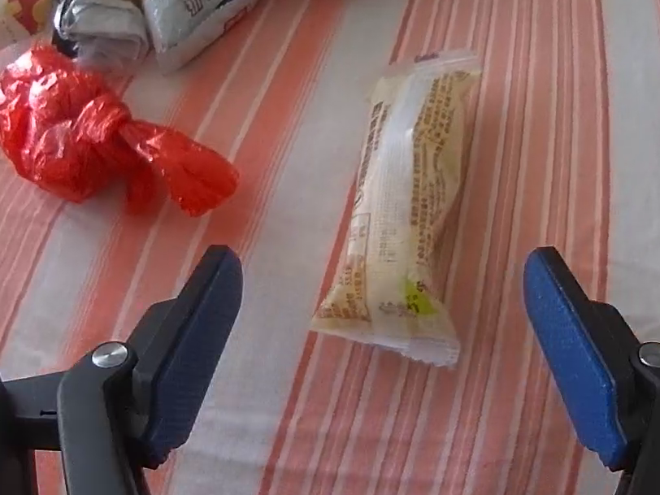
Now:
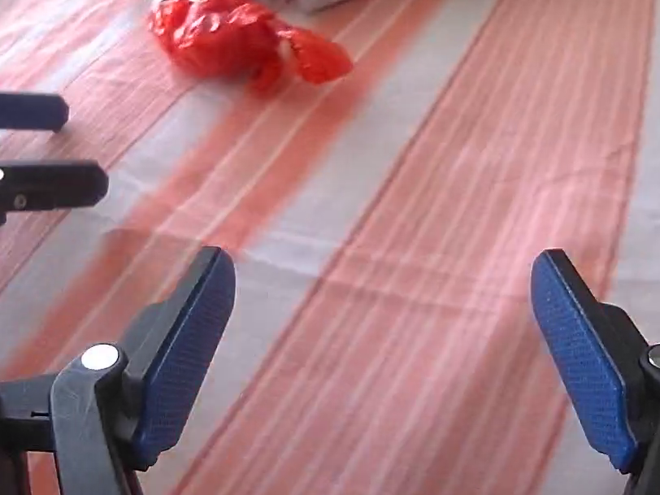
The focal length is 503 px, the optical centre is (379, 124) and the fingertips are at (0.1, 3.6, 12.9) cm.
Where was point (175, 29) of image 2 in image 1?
[21, 149]
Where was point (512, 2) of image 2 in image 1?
[425, 6]
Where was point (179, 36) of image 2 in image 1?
[26, 160]
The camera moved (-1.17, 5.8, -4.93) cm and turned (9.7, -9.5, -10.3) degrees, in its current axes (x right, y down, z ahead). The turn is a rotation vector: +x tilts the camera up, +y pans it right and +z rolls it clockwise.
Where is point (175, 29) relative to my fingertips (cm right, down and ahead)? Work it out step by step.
In image 1: (21, 149)
Lens distortion: significant, but it mostly cancels in the depth
With the camera's turn undone = (21, 149) rotated by (-9.7, 9.5, 10.3) degrees = (125, 176)
Shift in y = 176 - 29 = 147 px
Pixels from centre = 176 - 124 = 52 px
Depth = (focal length * move down - pixels from centre * move ahead) / shift = (503 * 5.8 - 52 * (-4.93)) / 147 = (2917.4 - (-256.36)) / 147 = 3173.76 / 147 = 21.6 cm
Right of the camera ≈ -9.4 cm
Down from the camera ≈ -4.4 cm
From the fingertips = (right, down, depth) - fingertips = (-9.4, -4.4, 21.6) - (0.1, 3.6, 12.9) = (-9.5, -8.0, 8.7) cm
Would closing now pinch that exact spot? no
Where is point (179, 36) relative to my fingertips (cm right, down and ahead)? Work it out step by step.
In image 1: (26, 160)
Lens distortion: significant, but it mostly cancels in the depth
With the camera's turn undone = (26, 160) rotated by (-9.7, 9.5, 10.3) degrees = (126, 187)
Shift in y = 187 - 36 = 151 px
Pixels from centre = 187 - 124 = 63 px
Depth = (focal length * move down - pixels from centre * move ahead) / shift = (503 * 5.8 - 63 * (-4.93)) / 151 = (2917.4 - (-310.59)) / 151 = 3227.99 / 151 = 21.4 cm
Right of the camera ≈ -9.1 cm
Down from the camera ≈ -4.0 cm
From the fingertips = (right, down, depth) - fingertips = (-9.1, -4.0, 21.4) - (0.1, 3.6, 12.9) = (-9.2, -7.6, 8.5) cm
Would closing now pinch that exact spot? no
